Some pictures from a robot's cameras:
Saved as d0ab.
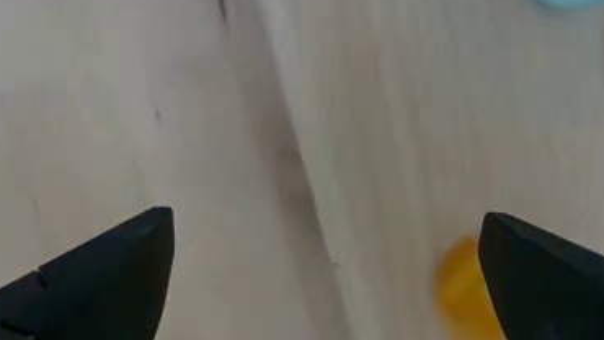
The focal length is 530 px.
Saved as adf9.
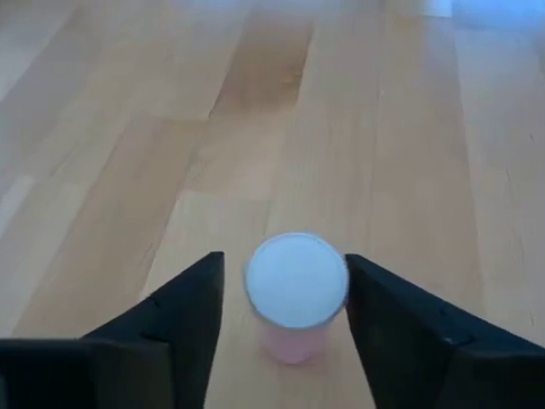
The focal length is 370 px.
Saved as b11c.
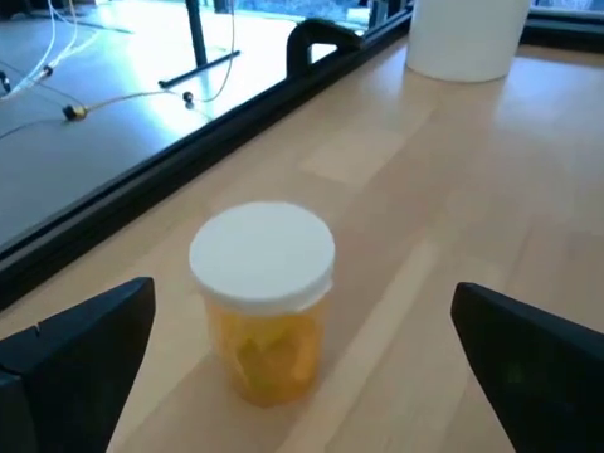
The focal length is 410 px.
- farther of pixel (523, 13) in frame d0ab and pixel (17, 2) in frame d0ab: Pixel (17, 2) in frame d0ab.
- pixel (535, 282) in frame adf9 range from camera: 157 millimeters.
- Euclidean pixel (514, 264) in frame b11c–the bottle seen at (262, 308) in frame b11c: 154 millimeters.
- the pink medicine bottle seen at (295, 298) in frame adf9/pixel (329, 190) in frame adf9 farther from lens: Pixel (329, 190) in frame adf9.
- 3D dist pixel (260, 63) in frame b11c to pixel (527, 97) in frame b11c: 2680 millimeters.
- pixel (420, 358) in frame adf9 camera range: 68 millimeters.
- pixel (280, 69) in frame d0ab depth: 158 millimeters.
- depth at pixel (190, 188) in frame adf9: 188 millimeters.
